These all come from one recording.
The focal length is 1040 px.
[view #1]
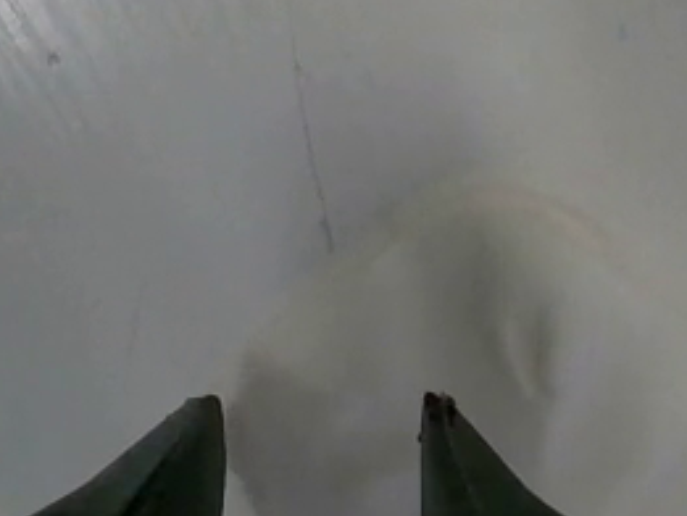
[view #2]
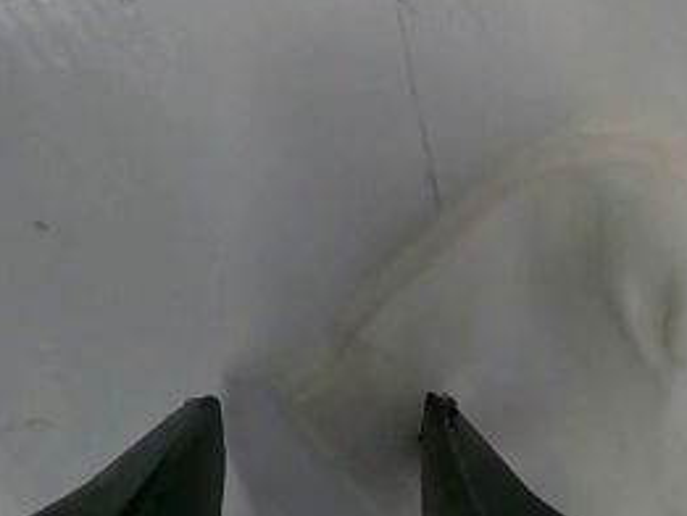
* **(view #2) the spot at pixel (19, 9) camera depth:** 13.7 centimeters
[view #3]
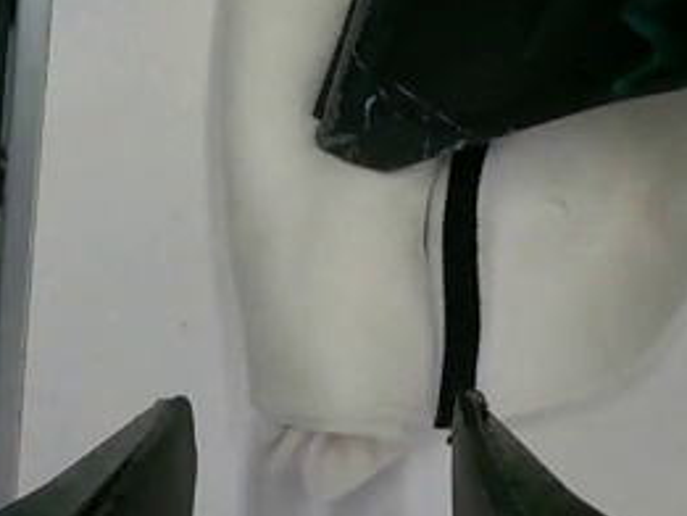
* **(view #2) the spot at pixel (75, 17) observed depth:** 13.7 centimeters
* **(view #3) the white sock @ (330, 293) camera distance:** 16.6 centimeters
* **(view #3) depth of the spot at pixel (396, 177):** 16.5 centimeters
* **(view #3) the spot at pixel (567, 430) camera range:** 19.1 centimeters
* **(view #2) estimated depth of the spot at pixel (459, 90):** 14.0 centimeters
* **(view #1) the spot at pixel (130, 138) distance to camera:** 15.7 centimeters
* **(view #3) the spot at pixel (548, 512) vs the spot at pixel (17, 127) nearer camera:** the spot at pixel (548, 512)
